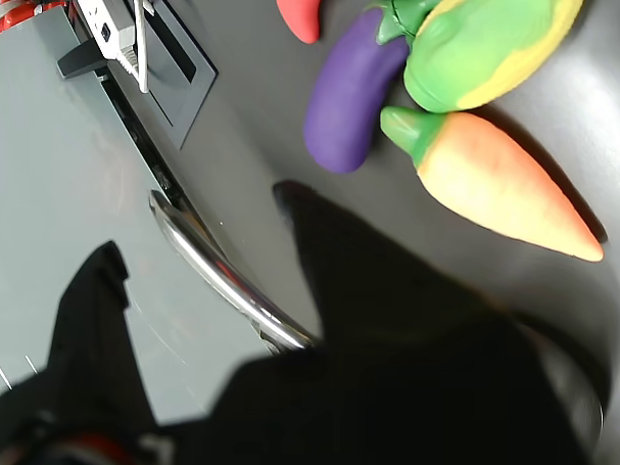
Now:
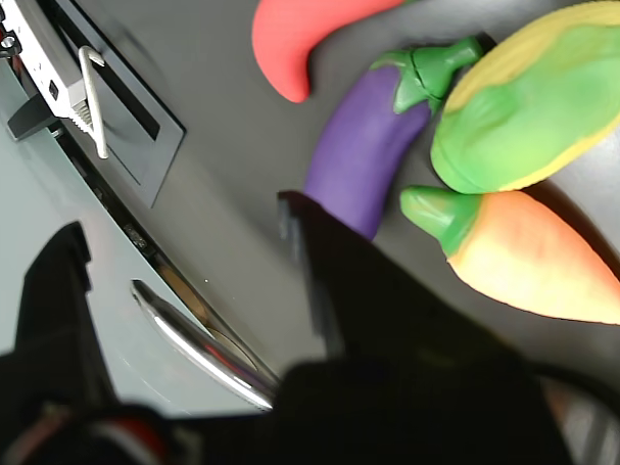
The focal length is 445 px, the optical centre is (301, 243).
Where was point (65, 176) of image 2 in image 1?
[105, 116]
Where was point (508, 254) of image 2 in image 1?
[464, 164]
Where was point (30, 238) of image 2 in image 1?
[63, 166]
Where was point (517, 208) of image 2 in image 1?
[476, 128]
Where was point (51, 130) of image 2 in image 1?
[98, 74]
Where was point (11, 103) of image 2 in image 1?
[62, 47]
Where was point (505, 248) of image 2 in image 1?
[462, 158]
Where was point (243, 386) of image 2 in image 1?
[229, 288]
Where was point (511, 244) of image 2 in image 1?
[467, 155]
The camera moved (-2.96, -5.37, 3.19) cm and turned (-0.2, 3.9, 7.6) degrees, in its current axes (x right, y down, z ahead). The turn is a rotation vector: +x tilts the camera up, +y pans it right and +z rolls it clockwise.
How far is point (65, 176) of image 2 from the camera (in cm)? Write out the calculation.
Match in image 1: (105, 116)
Lens distortion: too large to triangulate
Depth by eye ≈ 49.7 cm
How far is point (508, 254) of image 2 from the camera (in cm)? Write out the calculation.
Match in image 1: (464, 164)
Lens distortion: too large to triangulate
Depth by eye ≈ 17.5 cm
